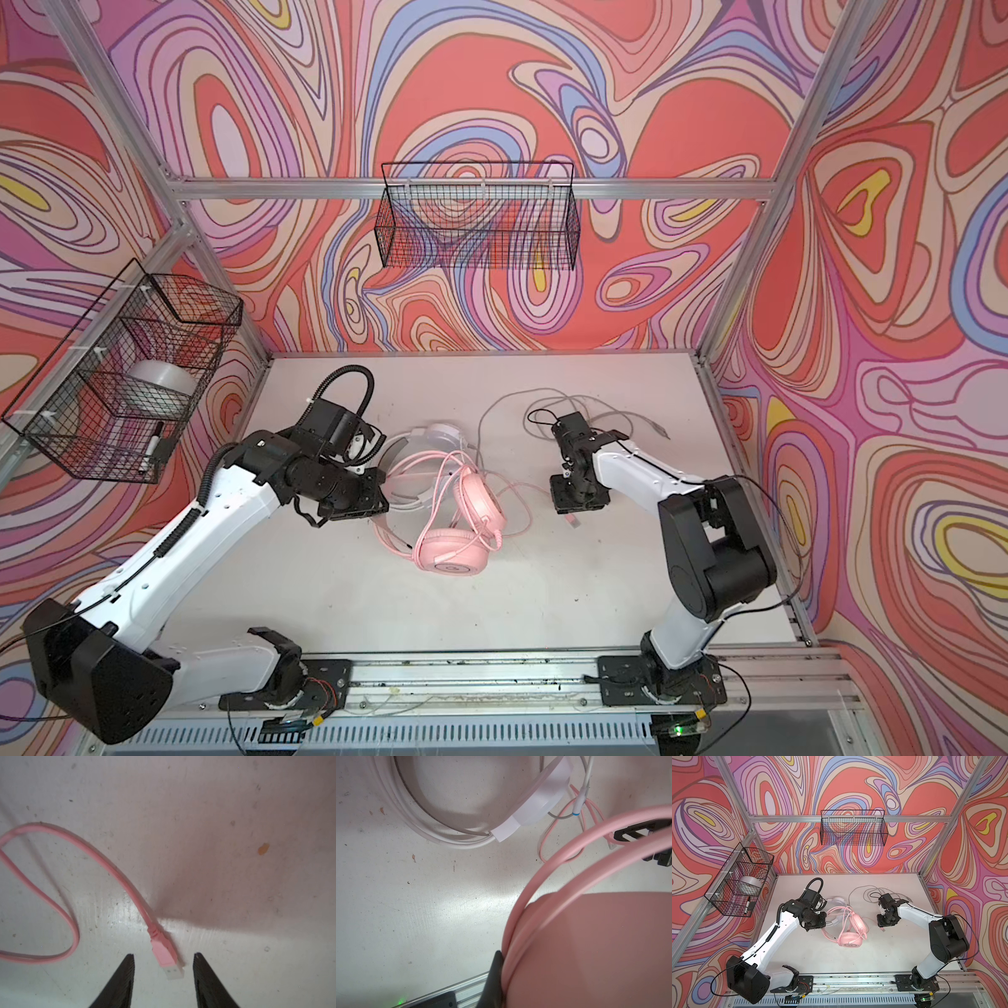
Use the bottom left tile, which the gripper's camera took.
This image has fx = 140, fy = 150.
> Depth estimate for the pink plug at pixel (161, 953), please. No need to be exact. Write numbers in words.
twelve centimetres
